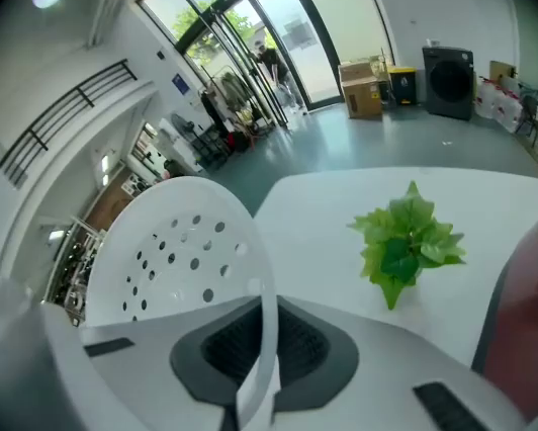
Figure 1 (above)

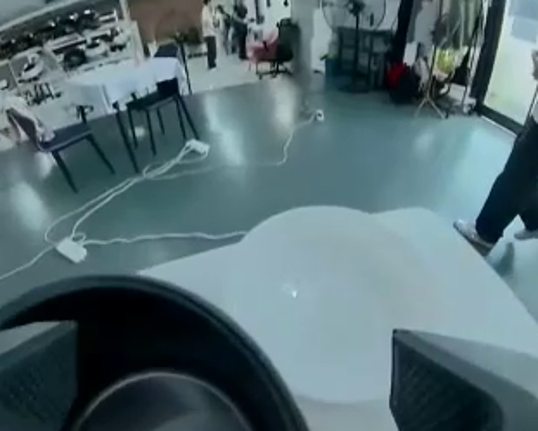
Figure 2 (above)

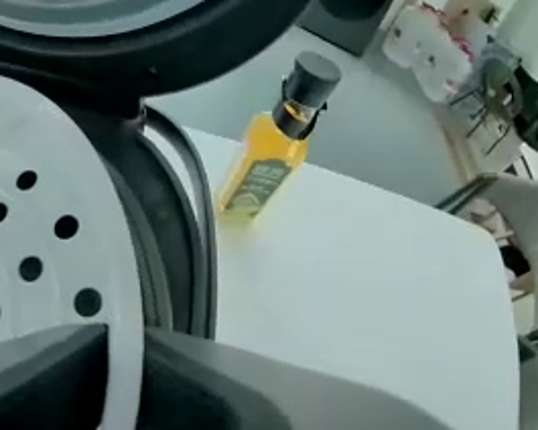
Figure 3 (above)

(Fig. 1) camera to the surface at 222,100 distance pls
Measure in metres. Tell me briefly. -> Maybe 2.52 m.
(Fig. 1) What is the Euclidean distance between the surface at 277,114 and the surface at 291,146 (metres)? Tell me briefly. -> ~1.35 m
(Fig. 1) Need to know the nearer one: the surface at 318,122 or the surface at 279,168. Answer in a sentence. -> The surface at 279,168 is closer to the camera.
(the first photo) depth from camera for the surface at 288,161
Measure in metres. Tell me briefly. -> Somewhere near 1.94 m.
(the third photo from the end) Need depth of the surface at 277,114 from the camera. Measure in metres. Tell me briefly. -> 2.91 m.
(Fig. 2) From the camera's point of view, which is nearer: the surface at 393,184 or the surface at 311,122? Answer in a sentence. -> That's the surface at 393,184.
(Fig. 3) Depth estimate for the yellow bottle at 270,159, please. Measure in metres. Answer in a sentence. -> The yellow bottle at 270,159 sits about 0.28 m away.
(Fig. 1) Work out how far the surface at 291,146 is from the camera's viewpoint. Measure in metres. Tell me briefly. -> Roughly 2.17 m.
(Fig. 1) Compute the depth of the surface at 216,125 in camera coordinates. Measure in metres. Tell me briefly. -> 3.02 m, roughly.
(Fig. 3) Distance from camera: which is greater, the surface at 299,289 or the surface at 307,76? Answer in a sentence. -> The surface at 299,289 is farther.
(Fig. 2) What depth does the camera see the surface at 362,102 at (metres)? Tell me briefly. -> 2.84 m or so.
